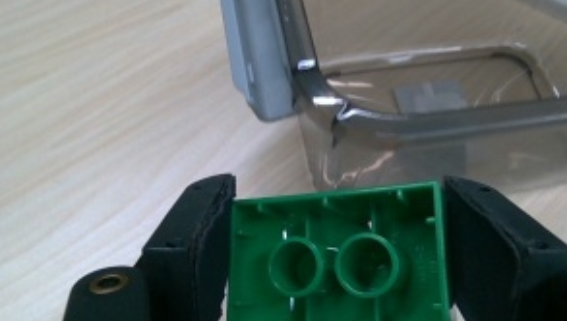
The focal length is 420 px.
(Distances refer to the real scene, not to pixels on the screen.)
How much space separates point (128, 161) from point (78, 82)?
3.21 inches

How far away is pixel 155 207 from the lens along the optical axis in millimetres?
268

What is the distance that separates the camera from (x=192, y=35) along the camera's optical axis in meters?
0.339

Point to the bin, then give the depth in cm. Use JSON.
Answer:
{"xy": [434, 120], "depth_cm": 14.6}

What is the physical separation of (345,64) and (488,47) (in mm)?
117

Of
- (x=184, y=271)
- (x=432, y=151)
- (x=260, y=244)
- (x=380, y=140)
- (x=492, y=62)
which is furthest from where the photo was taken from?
(x=492, y=62)

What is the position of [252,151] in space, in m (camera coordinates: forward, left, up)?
(0.288, 0.021, 0.006)

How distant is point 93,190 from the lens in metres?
0.275

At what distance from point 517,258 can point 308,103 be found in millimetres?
97

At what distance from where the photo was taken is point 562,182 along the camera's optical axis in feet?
0.888

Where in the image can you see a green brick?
(337,269)

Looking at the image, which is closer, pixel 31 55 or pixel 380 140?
pixel 380 140

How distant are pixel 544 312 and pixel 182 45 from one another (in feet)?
1.031

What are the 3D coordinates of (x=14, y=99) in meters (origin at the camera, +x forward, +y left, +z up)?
(0.309, 0.191, 0.043)

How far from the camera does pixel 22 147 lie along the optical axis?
29.0 cm

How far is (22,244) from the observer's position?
10.13 inches

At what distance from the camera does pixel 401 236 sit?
86mm

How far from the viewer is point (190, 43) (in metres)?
0.335

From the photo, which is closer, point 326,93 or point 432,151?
point 326,93
